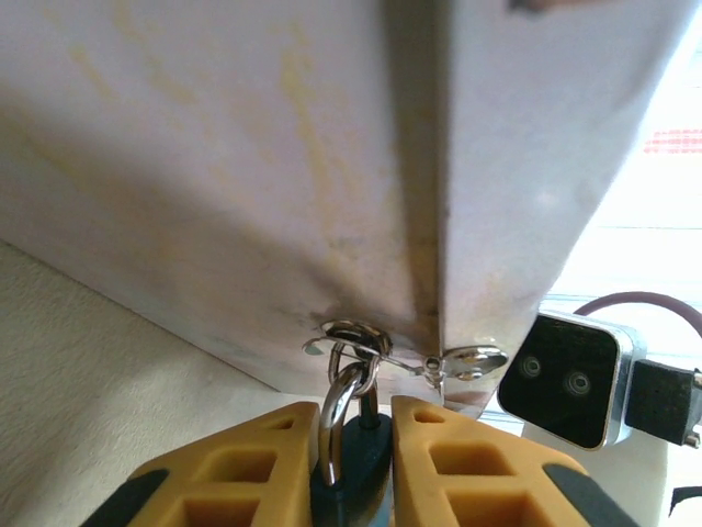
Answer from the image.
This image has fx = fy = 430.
How far away does point (24, 269) sit from the point where this was shot (millimetres)?
74
Compute the depth of the small blue padlock in camera coordinates. I need it in millimetres.
77
Distance of point (42, 489) relative to point (416, 449) (millimetres)?
70
